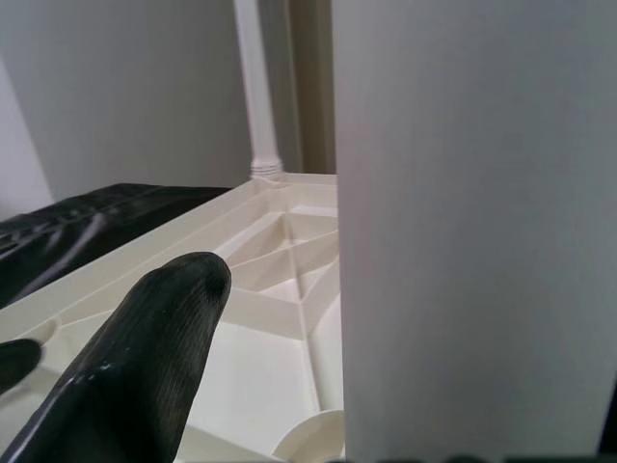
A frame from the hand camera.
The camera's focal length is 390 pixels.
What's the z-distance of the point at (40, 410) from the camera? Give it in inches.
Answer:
approximately 2.2 inches
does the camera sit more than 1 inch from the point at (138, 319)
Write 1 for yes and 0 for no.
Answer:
1
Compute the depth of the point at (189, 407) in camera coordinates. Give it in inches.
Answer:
approximately 2.9 inches
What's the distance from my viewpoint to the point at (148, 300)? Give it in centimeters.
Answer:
approximately 7.0 centimeters
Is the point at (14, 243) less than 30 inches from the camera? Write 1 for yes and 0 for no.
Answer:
1
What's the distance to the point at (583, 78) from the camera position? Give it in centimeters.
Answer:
approximately 6.0 centimeters
